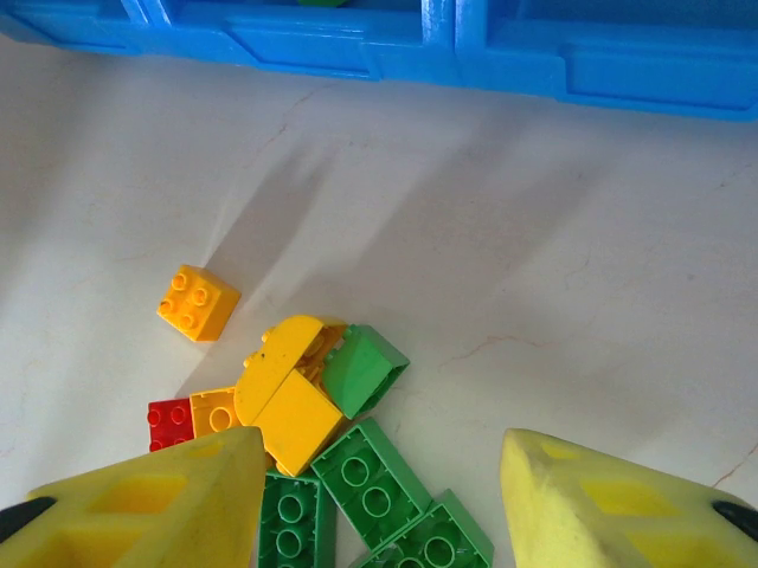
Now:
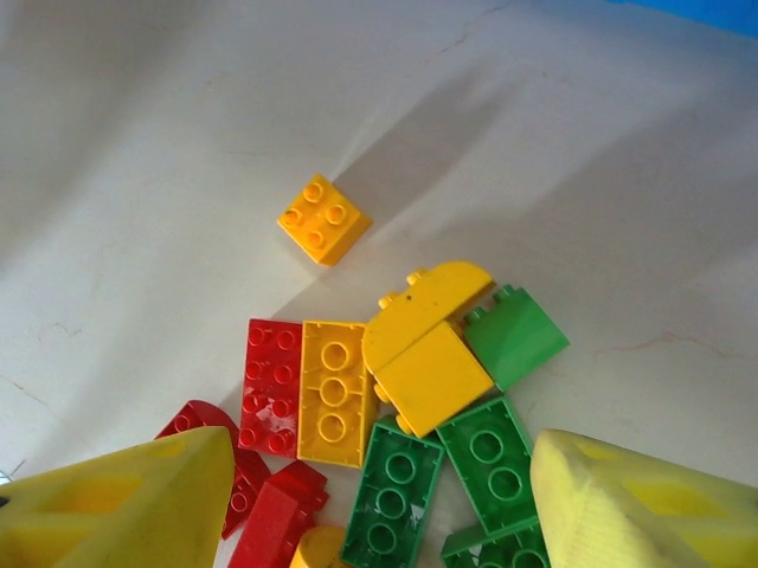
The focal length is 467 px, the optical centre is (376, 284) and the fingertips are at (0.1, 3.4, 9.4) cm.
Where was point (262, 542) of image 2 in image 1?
out of view
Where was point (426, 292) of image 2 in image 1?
[276, 347]
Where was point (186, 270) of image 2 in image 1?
[94, 371]
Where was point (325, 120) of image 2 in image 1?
[189, 216]
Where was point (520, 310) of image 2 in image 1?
[355, 346]
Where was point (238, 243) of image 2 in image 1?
[134, 337]
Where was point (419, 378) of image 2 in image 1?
[284, 423]
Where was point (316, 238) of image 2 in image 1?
[187, 320]
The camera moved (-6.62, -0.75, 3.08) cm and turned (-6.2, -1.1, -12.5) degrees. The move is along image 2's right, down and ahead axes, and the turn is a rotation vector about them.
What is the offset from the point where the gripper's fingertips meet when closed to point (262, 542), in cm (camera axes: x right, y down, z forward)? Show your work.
In image 1: out of view, so can't triangulate
Depth by eye ≈ 20.7 cm
Right of the camera ≈ -5.1 cm
Down from the camera ≈ 11.6 cm
Offset = (right, down, depth) - fingertips = (-5.1, 11.6, 20.7) - (0.1, 3.4, 9.4) = (-5.2, 8.2, 11.3) cm
Between the fingers? no
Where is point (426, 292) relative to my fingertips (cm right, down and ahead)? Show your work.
In image 1: (276, 347)
Lens distortion: small
Without the rotation = (276, 347) rotated by (6.2, 1.1, 12.5) degrees = (280, 274)
Parallax in x = 280 - 426 = -146 px
Pixels from centre = 280 - 376 = -96 px
Depth = (focal length × move right - pixels from centre × move ahead) / parallax = (467 × (-6.62) - (-96) × 3.08) / (-146) = (-3091.54 - (-295.68)) / (-146) = -2795.86 / (-146) = 19.1 cm
Right of the camera = (x - centre x) × depth / focal length = (426 - 376) × 19.1 / 467 = 2.0 cm
Down from the camera = (y - centre y) × depth / focal length = (292 - 284) × 19.1 / 467 = 0.3 cm
Offset = (right, down, depth) - fingertips = (2.0, 0.3, 19.1) - (0.1, 3.4, 9.4) = (1.9, -3.1, 9.7) cm
Between the fingers? no
